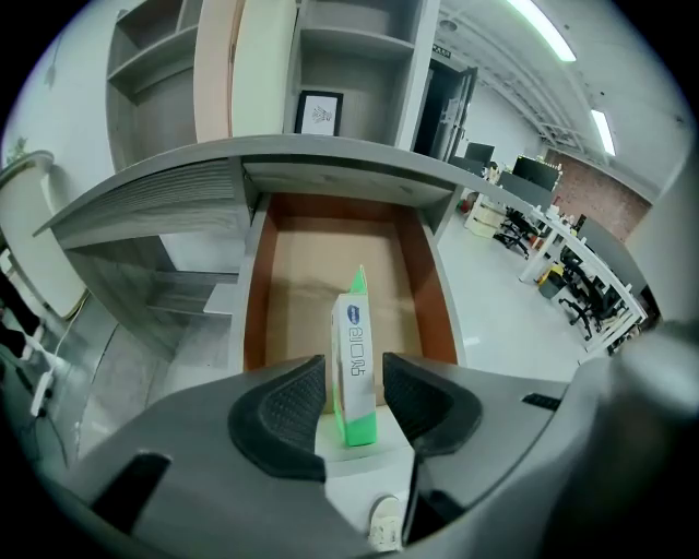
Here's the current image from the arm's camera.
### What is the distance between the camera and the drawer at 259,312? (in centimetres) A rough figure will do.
That's 14 centimetres.

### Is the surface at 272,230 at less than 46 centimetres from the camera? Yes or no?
yes

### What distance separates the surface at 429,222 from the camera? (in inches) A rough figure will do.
Approximately 8 inches.

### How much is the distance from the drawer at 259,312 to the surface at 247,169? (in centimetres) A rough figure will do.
I'd say 13 centimetres.

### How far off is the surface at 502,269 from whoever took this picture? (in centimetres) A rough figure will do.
152 centimetres from the camera.

